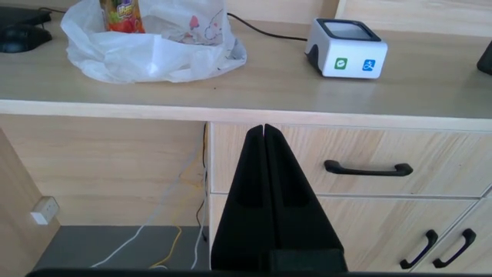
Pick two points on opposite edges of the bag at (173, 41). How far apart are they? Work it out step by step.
Real size ≈ 24.5 cm
Opposite edges: (69, 41), (240, 41)
Apparent size = 240 − 69 = 171 px
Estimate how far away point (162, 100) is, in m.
0.298
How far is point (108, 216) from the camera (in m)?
1.132
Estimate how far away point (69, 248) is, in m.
1.068
